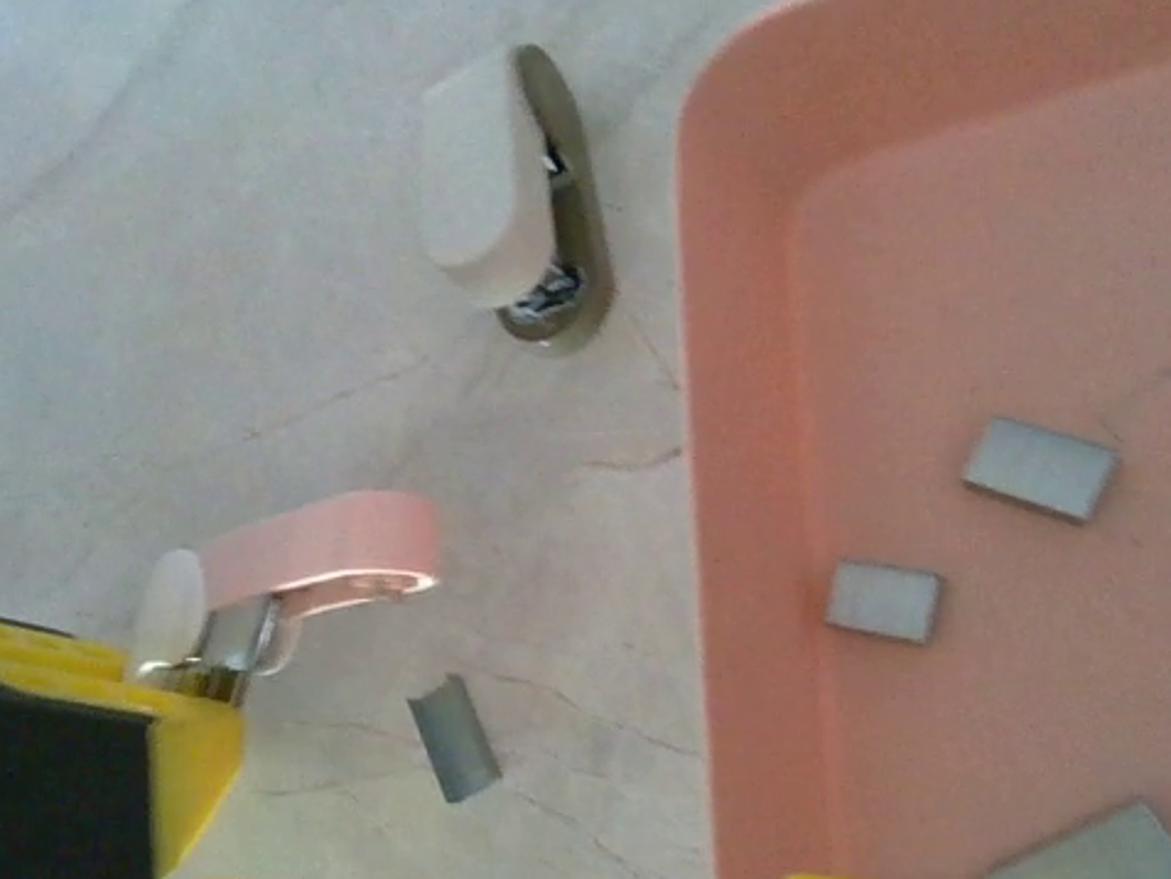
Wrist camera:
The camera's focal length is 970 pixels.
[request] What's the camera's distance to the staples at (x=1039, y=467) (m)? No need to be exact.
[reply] 0.16
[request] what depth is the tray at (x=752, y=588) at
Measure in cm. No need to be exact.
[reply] 16
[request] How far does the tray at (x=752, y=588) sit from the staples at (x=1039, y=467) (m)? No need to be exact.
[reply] 0.05
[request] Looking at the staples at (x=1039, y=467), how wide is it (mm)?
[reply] 13
